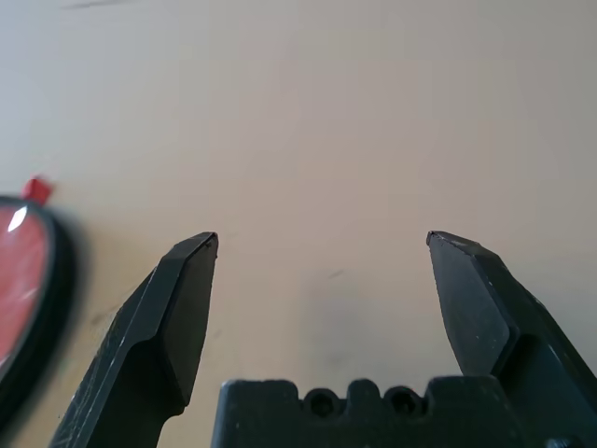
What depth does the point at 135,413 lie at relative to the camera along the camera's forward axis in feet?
0.243

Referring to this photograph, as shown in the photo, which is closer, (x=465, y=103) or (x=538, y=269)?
(x=538, y=269)

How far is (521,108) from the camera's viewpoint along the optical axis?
229mm

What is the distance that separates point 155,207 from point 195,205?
0.030 metres

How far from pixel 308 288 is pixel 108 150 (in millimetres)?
208

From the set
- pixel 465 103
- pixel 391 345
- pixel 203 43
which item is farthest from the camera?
pixel 203 43

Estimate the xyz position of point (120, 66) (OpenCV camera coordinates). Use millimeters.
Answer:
(-174, -159, 366)

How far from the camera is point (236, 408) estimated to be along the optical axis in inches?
2.33

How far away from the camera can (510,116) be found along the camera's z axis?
22.7 cm

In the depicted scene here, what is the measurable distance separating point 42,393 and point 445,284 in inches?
8.14

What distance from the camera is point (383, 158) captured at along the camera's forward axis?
9.01 inches

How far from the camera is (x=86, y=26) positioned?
442 millimetres

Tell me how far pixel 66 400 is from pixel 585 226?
0.273 metres

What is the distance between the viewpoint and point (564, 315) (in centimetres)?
15.9

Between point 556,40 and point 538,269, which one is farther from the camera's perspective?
point 556,40

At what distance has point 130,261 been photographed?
22.5 centimetres

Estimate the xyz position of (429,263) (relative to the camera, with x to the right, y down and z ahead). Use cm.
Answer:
(6.9, 2.0, 18.5)

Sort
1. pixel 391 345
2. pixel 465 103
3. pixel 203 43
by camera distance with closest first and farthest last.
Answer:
pixel 391 345, pixel 465 103, pixel 203 43

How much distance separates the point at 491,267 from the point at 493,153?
149mm

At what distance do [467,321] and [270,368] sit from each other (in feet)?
0.343

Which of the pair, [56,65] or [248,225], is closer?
[248,225]

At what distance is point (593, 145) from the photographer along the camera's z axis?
0.203m

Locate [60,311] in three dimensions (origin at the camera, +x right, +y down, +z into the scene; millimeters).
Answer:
(-138, 51, 214)
